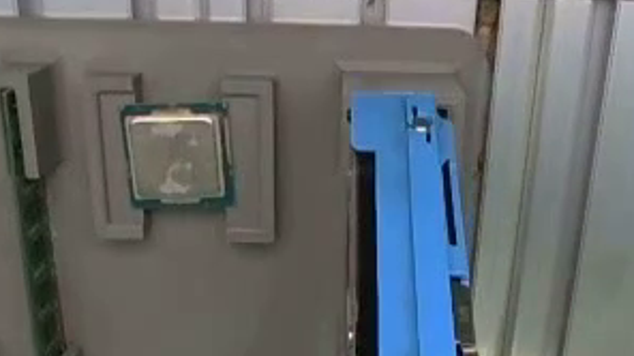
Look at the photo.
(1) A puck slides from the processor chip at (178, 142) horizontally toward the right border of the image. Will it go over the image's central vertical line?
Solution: Yes
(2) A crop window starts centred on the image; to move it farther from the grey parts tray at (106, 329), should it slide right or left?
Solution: Right
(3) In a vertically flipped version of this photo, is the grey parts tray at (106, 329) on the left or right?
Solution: Left
